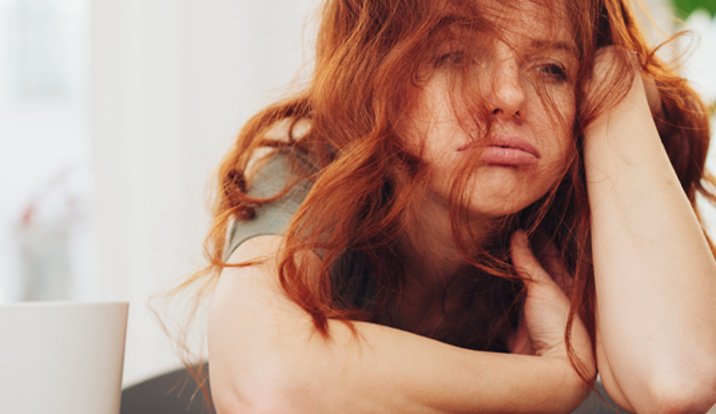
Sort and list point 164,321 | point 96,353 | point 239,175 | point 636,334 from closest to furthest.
1. point 96,353
2. point 636,334
3. point 239,175
4. point 164,321

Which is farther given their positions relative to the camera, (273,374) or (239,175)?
(239,175)

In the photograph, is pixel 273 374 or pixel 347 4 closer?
pixel 273 374

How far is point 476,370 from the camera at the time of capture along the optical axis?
0.63 metres

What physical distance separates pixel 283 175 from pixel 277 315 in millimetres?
215

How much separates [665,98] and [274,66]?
114cm

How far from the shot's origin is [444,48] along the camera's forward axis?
764 mm

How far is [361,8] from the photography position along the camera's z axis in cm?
82

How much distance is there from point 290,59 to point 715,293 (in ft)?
4.31

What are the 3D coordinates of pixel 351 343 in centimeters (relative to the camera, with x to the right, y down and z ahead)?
(0, 10, 61)

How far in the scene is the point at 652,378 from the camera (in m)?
0.66

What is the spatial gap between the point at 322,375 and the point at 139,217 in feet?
4.88

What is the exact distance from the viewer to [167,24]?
2.01 meters

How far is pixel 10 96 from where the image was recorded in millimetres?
2300

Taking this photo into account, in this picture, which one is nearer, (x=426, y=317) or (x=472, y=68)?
(x=472, y=68)

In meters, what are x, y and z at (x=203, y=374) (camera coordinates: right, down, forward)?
(-0.18, 0.19, 0.97)

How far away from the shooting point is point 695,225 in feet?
2.40

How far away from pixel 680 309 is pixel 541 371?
13cm

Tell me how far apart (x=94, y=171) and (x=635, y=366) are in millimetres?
1617

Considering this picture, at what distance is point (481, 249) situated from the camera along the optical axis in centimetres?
85

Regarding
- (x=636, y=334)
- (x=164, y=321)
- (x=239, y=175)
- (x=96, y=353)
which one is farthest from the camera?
(x=164, y=321)

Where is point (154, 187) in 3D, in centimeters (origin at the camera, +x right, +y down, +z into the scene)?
(-49, -5, 198)

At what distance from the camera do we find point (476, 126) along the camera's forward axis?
2.43 ft
